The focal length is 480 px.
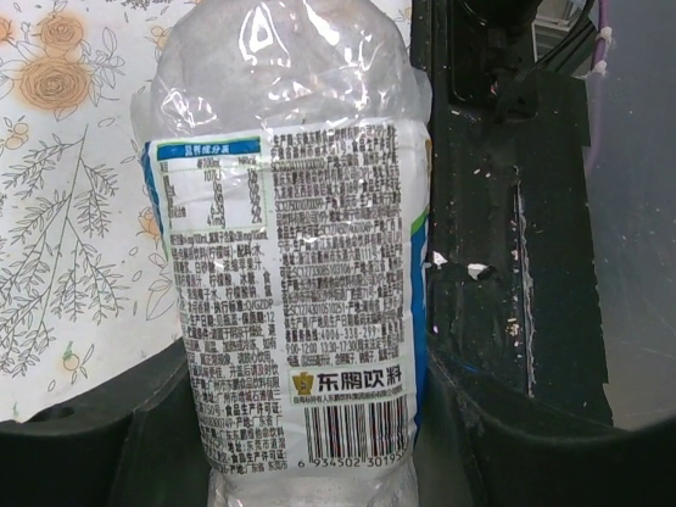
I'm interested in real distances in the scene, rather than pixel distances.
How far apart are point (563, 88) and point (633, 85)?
70 millimetres

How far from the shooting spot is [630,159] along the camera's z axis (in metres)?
0.380

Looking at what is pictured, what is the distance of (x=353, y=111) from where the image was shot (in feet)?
0.290

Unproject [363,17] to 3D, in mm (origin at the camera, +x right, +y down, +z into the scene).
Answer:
(5, -48, 98)

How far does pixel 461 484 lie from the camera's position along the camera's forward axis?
8.0 centimetres

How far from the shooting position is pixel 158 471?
0.081 m

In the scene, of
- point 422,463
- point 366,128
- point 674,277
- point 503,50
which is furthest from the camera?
point 503,50

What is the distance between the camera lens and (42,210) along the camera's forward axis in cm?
27.1

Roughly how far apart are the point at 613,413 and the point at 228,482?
0.951ft

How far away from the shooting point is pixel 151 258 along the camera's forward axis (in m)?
0.275

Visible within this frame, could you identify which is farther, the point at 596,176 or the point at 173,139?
the point at 596,176

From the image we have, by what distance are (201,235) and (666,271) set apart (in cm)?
37.0

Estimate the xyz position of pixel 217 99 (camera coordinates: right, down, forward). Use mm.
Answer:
(-23, -29, 91)

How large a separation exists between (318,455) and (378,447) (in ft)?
0.039

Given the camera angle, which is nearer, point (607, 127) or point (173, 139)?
point (173, 139)

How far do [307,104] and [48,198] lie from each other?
9.78 inches

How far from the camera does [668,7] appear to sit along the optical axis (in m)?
0.454

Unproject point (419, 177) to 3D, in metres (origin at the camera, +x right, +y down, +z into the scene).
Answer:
(0.016, -0.015, 0.093)

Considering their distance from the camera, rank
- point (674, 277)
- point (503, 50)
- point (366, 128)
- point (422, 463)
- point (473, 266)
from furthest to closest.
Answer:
point (503, 50) → point (674, 277) → point (473, 266) → point (422, 463) → point (366, 128)

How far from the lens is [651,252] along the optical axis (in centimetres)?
35.2

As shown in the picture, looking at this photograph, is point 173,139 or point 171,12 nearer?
point 173,139

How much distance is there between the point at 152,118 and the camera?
9.2cm

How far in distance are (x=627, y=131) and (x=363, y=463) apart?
39.8 centimetres
